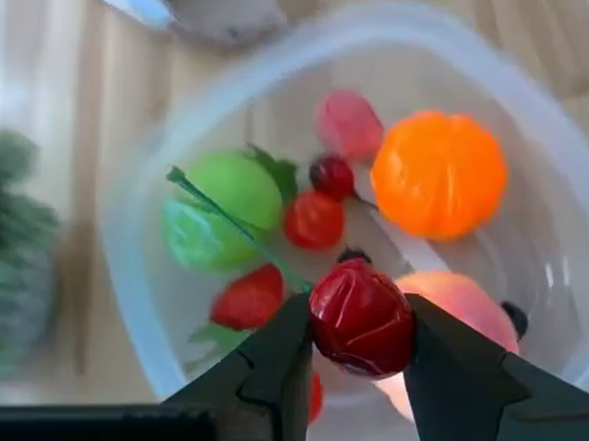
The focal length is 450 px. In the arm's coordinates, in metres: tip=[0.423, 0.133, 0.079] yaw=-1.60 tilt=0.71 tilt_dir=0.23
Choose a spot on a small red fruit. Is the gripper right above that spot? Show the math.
Small red fruit: pixel (360, 319)
Where the gripper would land: (364, 317)
Error right in the image ≈ 0.002 m
Error up in the image ≈ -0.004 m
Image right, in the arm's axes = (cos(yaw), sin(yaw)) = (cos(-1.60), sin(-1.60)) = (-0.029, -1.000)
Image up, in the arm's axes = (-sin(yaw), cos(yaw)) = (1.000, -0.029)
Move = error right × image right + error up × image up = 0.002 × (-0.029, -1.000) + (-0.004) × (1.000, -0.029) = (-0.004, -0.002) m
Goal = tip + move = (0.423, 0.133) + (-0.004, -0.002) = (0.419, 0.131) m
Length of the move = √((-0.004)² + (-0.002)²) = 0.004 m
Lined up (within 0.02 m)? 0.004 < 0.02, so yes
